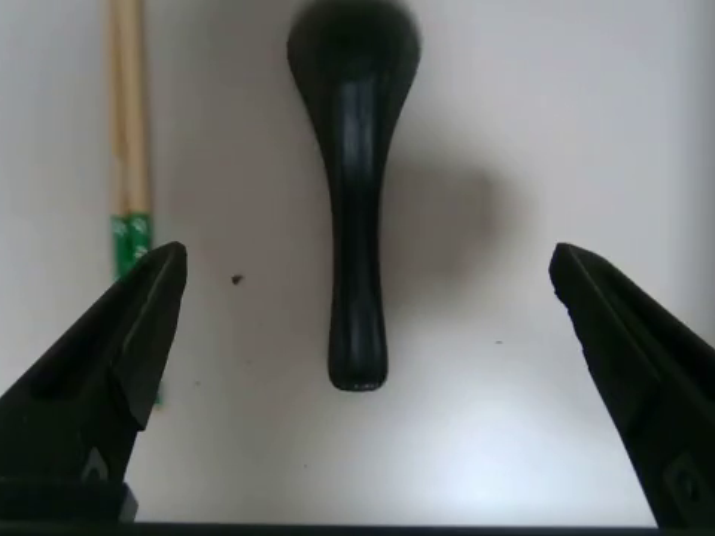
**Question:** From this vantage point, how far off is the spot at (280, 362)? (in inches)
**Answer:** About 7.8 inches

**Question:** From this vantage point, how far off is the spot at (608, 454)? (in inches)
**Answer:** About 8.0 inches

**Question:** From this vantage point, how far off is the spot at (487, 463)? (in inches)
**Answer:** About 8.0 inches

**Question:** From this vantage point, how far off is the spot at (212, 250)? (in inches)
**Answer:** About 7.3 inches

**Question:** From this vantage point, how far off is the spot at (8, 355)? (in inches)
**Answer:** About 7.4 inches

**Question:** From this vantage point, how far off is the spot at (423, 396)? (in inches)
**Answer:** About 8.0 inches

